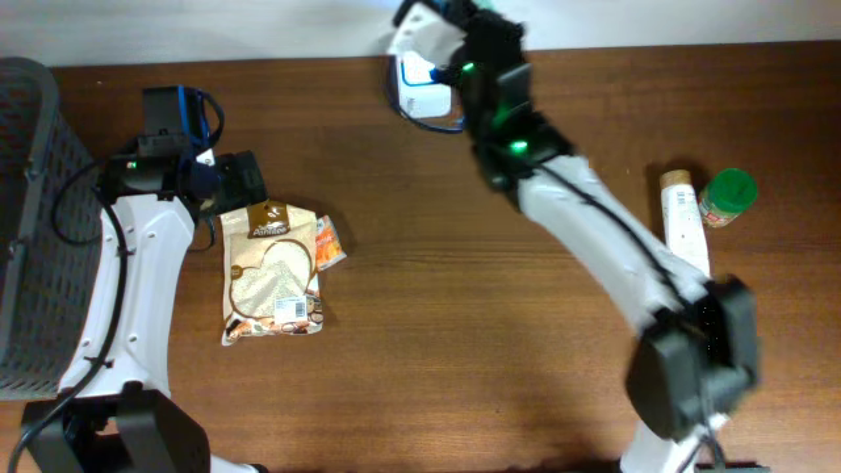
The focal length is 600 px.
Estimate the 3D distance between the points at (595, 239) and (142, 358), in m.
0.369
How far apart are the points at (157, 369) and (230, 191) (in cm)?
31.3
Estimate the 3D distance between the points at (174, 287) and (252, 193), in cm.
24.9
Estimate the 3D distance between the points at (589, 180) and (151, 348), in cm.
39.5
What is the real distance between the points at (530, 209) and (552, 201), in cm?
4.0
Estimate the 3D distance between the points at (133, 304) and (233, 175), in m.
0.290
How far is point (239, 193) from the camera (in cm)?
71.9
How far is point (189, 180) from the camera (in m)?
0.543
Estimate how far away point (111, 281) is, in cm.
46.6
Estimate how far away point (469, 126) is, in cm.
63.1
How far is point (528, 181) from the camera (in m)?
0.564
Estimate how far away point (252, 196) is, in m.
0.742
